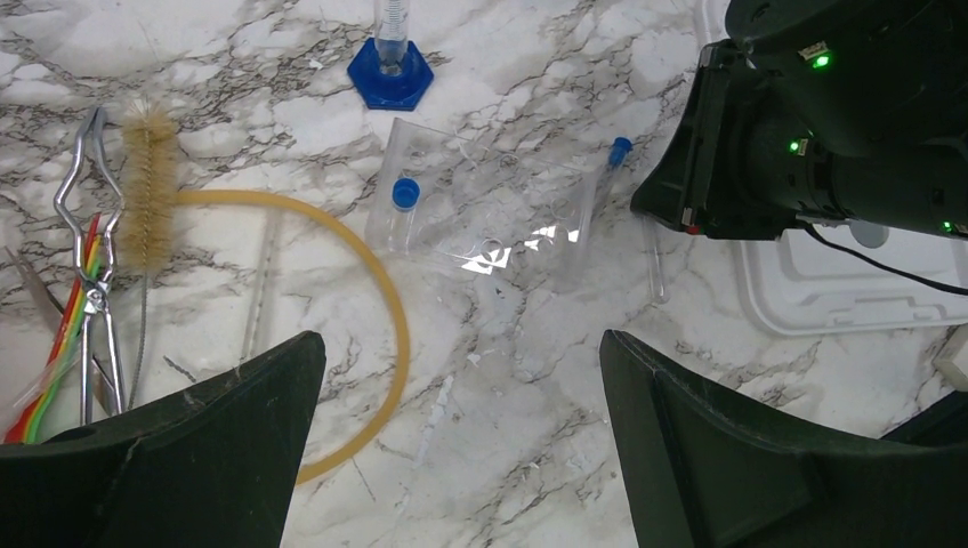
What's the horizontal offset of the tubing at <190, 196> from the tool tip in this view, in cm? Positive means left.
17.1
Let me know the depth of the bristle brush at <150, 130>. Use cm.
27.4
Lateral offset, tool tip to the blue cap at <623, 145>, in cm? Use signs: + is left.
-10.6
